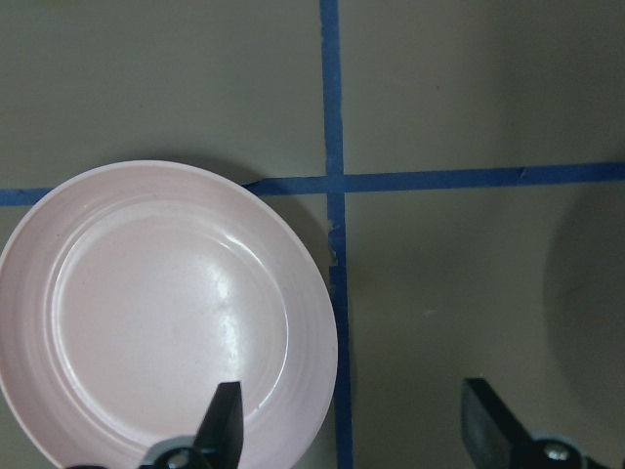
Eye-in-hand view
In this picture, how far from the camera is the spot at (243, 373) (meters)? about 0.272m
Depth estimate for the spot at (490, 360), please. Answer in meters. about 0.257m
What's the depth to the spot at (278, 120) (meters)? about 0.251m
From this vantage point, how far off is the spot at (274, 441) (meters)? about 0.266m
